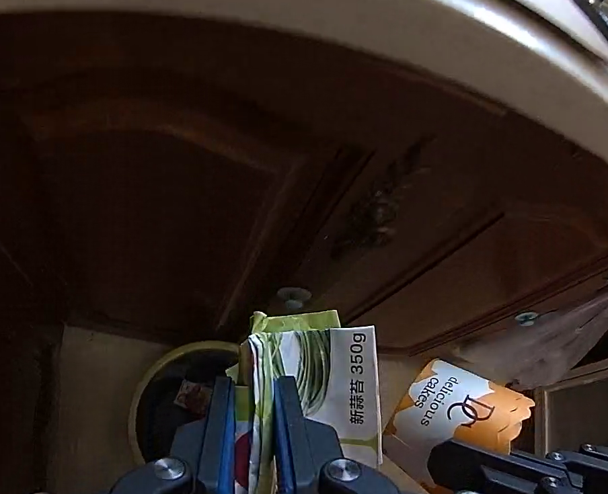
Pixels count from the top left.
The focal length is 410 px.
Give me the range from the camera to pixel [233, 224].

32.7 cm

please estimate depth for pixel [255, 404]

9.9 cm

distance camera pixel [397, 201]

28.1 cm

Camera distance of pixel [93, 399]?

64.9 cm

